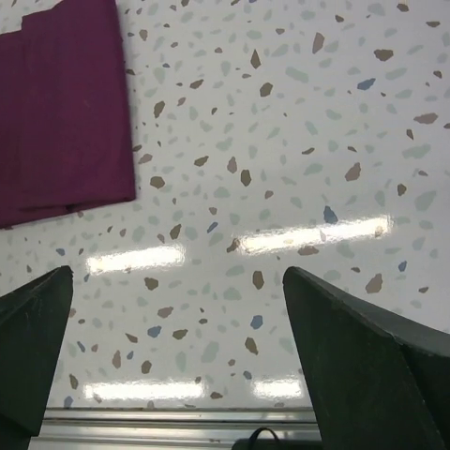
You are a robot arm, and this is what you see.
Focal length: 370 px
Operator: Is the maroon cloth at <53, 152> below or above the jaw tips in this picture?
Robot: above
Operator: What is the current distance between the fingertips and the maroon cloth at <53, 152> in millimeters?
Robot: 415 mm
